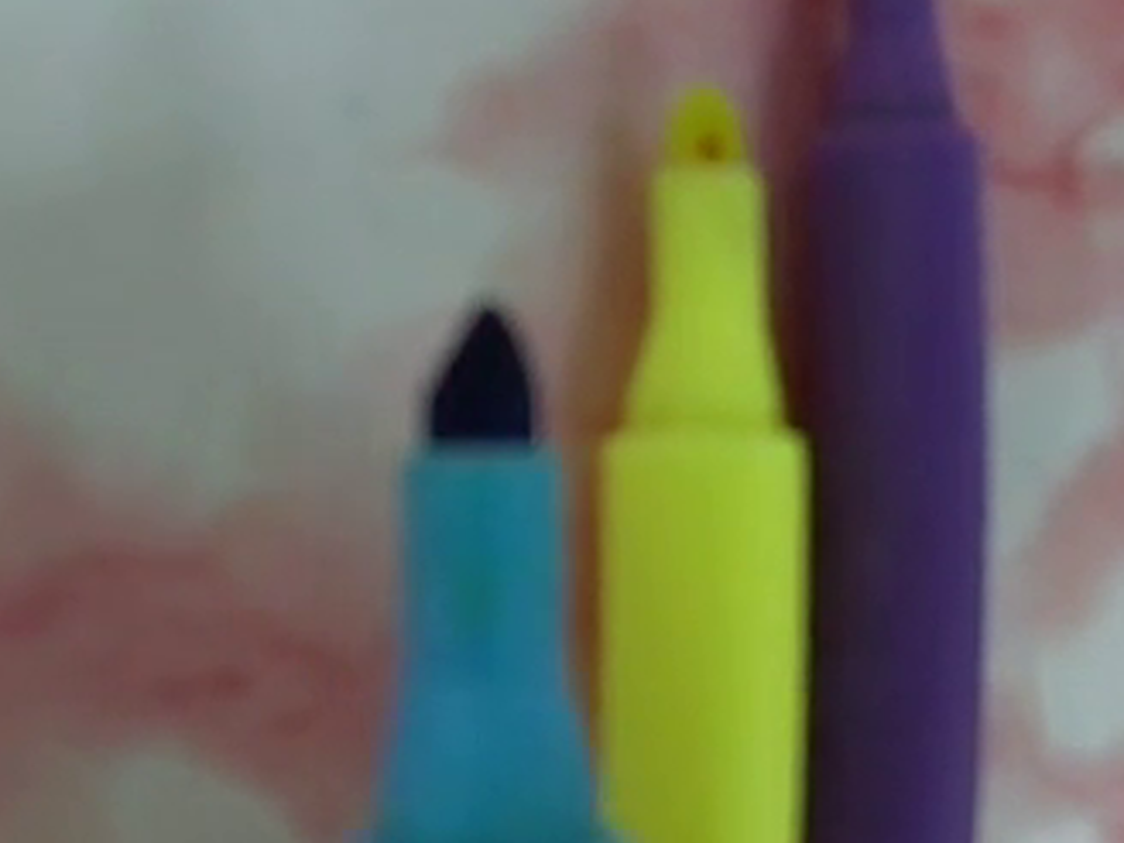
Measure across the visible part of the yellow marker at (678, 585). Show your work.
True span: about 1.4 cm
Edge pixels: (604, 585), (803, 585)
Span in the image = 803 - 604 = 199 px
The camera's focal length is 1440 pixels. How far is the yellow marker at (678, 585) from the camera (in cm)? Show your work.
Depth = focal length * true span / span in the image = 1440 * 1.4 / 199 = 10.1 cm
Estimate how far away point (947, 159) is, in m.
0.11
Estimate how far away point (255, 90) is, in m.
0.10
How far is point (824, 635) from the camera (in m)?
0.11
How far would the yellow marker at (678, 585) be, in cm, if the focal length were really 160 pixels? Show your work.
Depth = focal length * true span / span in the image = 160 * 1.4 / 199 = 1.1 cm
